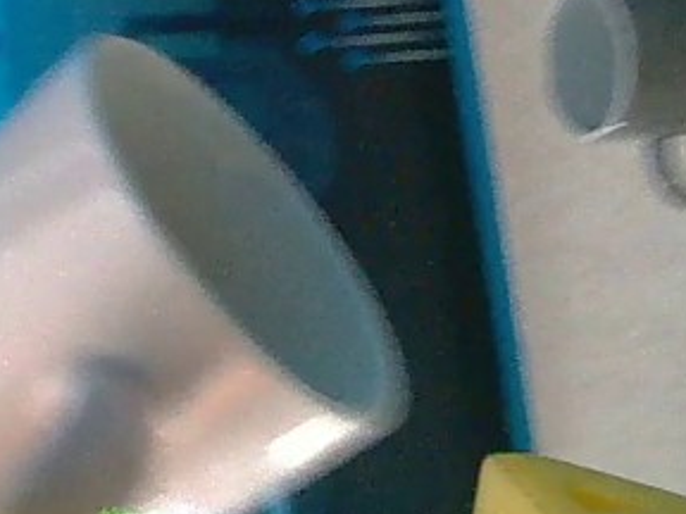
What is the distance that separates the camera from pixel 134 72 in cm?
15.8

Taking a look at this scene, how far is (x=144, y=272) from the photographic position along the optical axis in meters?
0.12

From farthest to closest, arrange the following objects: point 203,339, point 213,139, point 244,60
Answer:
point 244,60
point 213,139
point 203,339

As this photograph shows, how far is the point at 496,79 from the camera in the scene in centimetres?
78.6

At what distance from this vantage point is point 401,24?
88.0 centimetres

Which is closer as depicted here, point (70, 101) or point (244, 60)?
point (70, 101)

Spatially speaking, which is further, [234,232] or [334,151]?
[334,151]

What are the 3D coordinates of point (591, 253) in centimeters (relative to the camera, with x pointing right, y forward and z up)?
(16.9, 67.7, 0.4)

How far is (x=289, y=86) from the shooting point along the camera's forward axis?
0.84m

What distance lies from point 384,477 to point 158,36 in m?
0.43

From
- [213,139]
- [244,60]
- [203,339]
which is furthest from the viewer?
[244,60]

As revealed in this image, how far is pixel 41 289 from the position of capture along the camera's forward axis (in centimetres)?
12.9

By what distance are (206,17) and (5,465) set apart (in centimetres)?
74.5

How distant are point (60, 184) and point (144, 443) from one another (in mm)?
38

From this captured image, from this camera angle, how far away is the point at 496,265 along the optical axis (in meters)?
0.86

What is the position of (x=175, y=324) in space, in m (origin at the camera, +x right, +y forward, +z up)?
(-0.023, 0.125, -0.009)

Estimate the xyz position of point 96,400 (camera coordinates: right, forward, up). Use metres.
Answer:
(-0.034, 0.129, -0.020)

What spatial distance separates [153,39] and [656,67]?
20.50 inches

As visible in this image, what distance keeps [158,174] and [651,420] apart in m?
0.53

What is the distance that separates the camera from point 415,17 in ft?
2.90

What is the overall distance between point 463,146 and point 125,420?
0.78 meters

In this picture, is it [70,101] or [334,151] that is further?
[334,151]

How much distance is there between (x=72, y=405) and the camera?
0.13 meters
